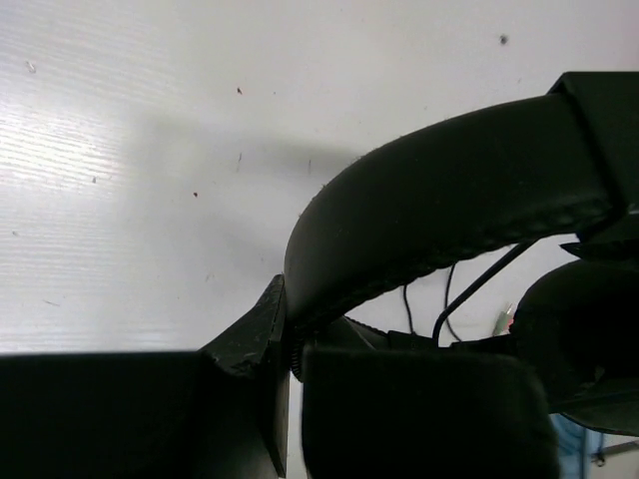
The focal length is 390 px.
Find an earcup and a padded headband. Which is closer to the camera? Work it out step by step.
Earcup: pixel (573, 329), depth ≈ 16.2 cm
Padded headband: pixel (480, 182), depth ≈ 6.6 cm
Depths: 6.6 < 16.2
Answer: padded headband
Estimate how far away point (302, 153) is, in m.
0.351
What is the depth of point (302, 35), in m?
0.331
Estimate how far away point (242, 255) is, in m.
0.347
